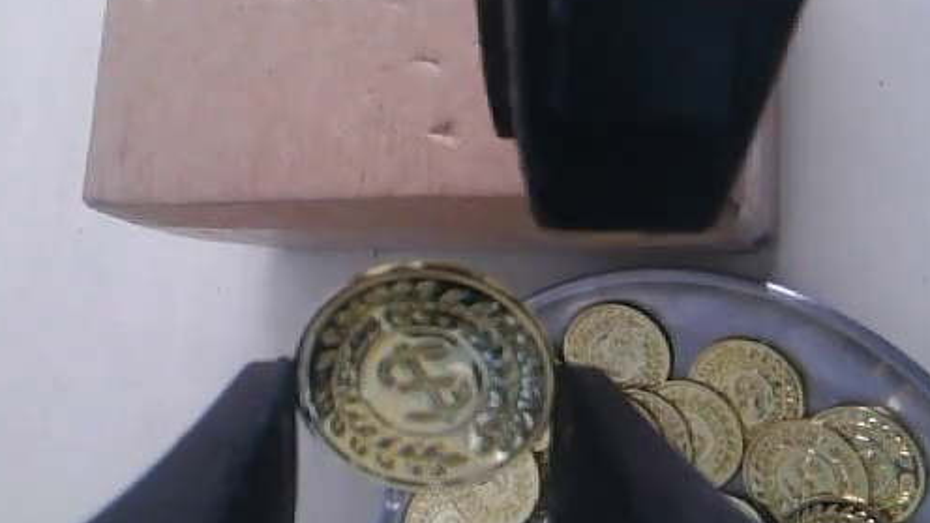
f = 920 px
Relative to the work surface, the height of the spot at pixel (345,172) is 0.11 m.
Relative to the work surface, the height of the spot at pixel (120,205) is 0.10 m.
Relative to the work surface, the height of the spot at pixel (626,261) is 0.00 m.
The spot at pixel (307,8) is 0.11 m above the work surface.
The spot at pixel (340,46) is 0.11 m above the work surface.
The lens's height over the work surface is 0.30 m.
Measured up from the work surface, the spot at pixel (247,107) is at 0.11 m.
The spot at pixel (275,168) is 0.11 m above the work surface.
